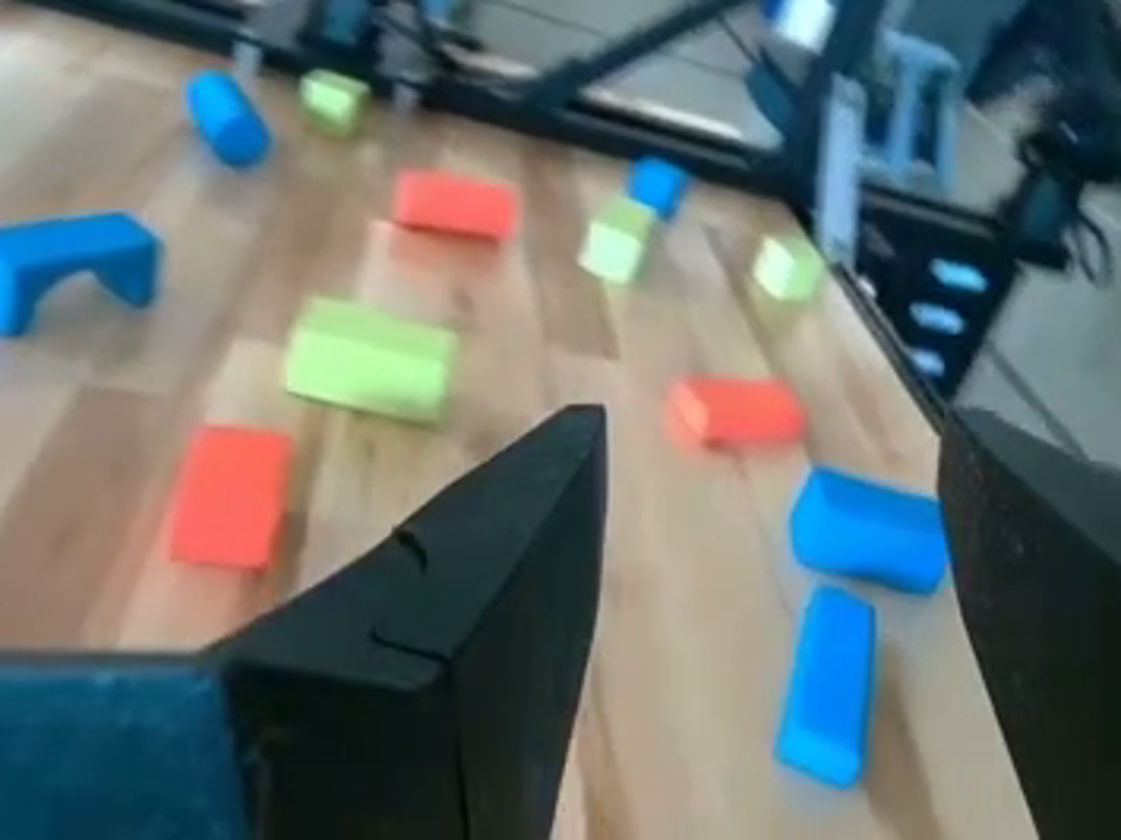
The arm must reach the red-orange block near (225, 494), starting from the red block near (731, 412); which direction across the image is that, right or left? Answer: left
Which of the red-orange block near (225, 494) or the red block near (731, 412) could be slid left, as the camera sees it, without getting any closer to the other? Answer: the red-orange block
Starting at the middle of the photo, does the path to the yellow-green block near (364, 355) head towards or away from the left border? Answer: towards
